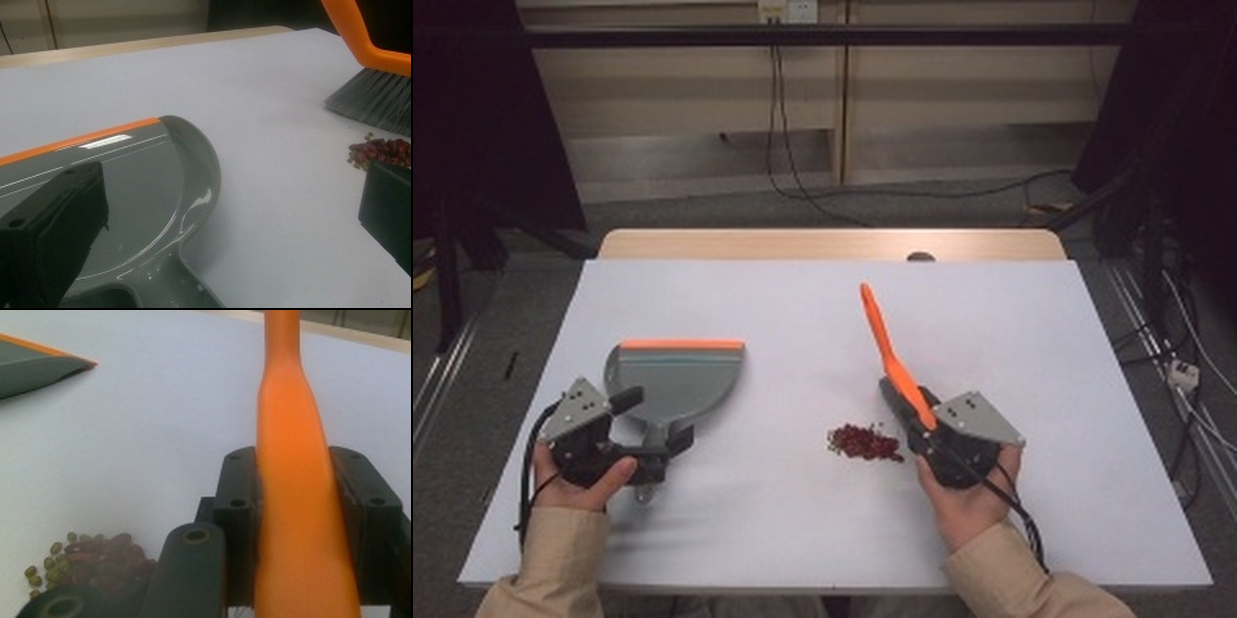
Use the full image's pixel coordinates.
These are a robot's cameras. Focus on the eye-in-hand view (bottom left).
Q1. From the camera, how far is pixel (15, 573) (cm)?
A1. 16 centimetres

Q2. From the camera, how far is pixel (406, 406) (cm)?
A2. 25 centimetres

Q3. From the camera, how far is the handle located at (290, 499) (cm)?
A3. 9 centimetres

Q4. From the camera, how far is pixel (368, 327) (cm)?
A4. 129 centimetres

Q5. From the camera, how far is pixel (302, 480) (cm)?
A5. 9 centimetres

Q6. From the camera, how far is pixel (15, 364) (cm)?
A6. 26 centimetres

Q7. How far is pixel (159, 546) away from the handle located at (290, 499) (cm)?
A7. 10 centimetres

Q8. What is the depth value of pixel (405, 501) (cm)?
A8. 18 centimetres

